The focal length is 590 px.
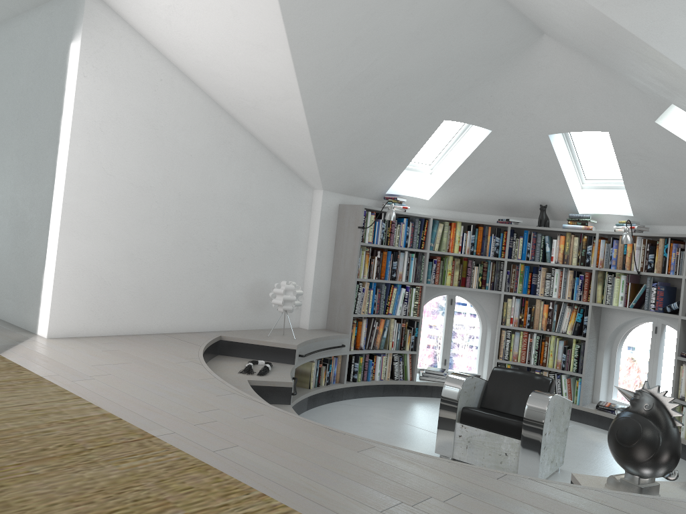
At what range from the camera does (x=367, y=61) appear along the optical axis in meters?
4.57

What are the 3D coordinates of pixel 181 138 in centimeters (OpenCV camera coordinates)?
(-138, -86, 507)

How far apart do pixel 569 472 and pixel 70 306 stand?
4.08 meters

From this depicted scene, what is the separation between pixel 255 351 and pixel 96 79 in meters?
2.56

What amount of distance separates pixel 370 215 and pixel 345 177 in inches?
20.3

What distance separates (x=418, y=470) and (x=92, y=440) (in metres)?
2.44

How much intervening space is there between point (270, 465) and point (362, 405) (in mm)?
3843

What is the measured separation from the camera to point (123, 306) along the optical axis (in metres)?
4.77

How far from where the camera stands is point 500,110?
5.74 m

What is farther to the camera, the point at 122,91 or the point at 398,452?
the point at 122,91

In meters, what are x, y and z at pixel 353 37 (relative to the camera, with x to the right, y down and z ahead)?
(0.07, -1.45, 4.27)

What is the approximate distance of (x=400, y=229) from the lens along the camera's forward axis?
21.7 ft

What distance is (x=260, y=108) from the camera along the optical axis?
16.8ft

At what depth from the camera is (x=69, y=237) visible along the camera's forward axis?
4.41 meters

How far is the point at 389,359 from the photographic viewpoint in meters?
6.59

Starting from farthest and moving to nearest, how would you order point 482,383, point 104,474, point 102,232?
point 482,383, point 102,232, point 104,474

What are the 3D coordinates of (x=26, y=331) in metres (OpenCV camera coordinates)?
(-2.40, 0.70, 4.51)

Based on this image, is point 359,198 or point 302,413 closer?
point 302,413

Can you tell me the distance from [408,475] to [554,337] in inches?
184

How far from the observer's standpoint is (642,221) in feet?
20.7

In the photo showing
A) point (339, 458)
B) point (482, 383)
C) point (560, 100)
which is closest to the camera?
point (339, 458)

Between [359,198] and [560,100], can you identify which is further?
[359,198]

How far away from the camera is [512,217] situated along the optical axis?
7094 mm
